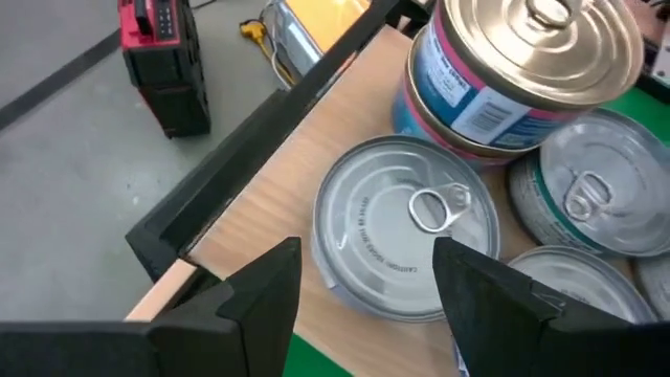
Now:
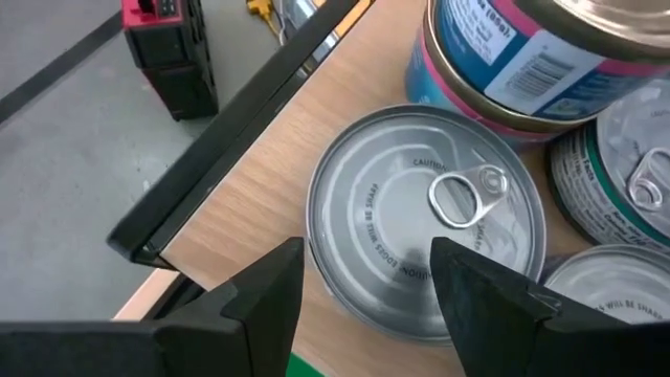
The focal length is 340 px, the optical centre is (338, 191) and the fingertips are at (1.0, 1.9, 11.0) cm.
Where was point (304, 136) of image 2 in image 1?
[307, 158]
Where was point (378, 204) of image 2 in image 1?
[369, 213]
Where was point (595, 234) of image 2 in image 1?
[542, 239]
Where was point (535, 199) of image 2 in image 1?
[492, 211]
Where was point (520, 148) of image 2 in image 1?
[483, 169]
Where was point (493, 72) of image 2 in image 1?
[456, 113]
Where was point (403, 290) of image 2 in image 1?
[389, 281]
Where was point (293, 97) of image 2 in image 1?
[298, 126]
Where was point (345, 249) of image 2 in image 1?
[343, 249]
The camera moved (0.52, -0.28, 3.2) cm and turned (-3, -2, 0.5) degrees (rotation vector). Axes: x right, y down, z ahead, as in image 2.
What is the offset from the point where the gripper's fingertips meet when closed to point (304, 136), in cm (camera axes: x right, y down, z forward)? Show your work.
Same point in image 1: (307, 158)
Lens distortion: small, but there's too little parallax to triangulate reliably
Depth: about 15.5 cm
Right of the camera = (x - centre x) * depth / focal length = (304 - 338) * 15.5 / 340 = -1.6 cm
Down from the camera = (y - centre y) * depth / focal length = (136 - 191) * 15.5 / 340 = -2.5 cm
Offset = (right, down, depth) - fingertips = (-1.6, -2.5, 15.5) - (1.0, 1.9, 11.0) = (-2.6, -4.4, 4.5) cm
Would closing now pinch that exact spot? no
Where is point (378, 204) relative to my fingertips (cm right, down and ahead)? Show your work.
Same point in image 1: (369, 213)
Lens distortion: small
Corrected for the turn = (369, 213) rotated by (3, 2, -0.5) degrees = (381, 195)
Disparity in y = 195 - 204 = -9 px, too small to triangulate
Depth: about 11.9 cm
Right of the camera = (x - centre x) * depth / focal length = (378 - 338) * 11.9 / 340 = 1.4 cm
Down from the camera = (y - centre y) * depth / focal length = (204 - 191) * 11.9 / 340 = 0.5 cm
Offset = (right, down, depth) - fingertips = (1.4, 0.5, 11.9) - (1.0, 1.9, 11.0) = (0.4, -1.4, 0.9) cm
Would closing now pinch that exact spot? maybe
